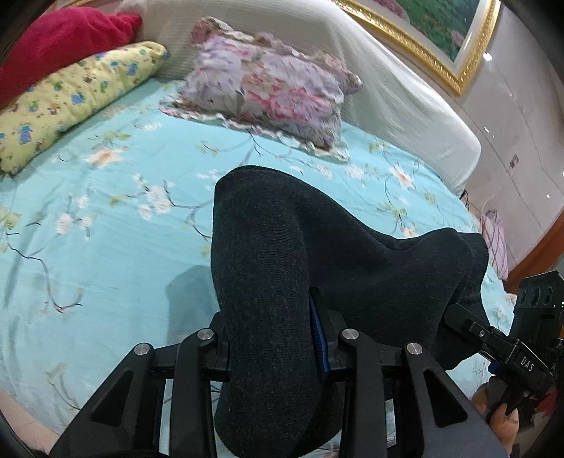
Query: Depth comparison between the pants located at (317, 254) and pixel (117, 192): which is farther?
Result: Pixel (117, 192).
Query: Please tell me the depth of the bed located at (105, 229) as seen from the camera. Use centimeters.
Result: Roughly 18.9 centimeters.
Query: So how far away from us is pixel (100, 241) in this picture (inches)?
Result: Roughly 7.0 inches.
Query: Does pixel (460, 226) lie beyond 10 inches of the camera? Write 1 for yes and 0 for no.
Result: 1
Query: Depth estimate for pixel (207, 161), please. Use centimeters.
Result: Roughly 31.6 centimeters.
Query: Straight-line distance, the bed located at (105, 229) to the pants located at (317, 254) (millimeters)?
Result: Roughly 226 millimeters.
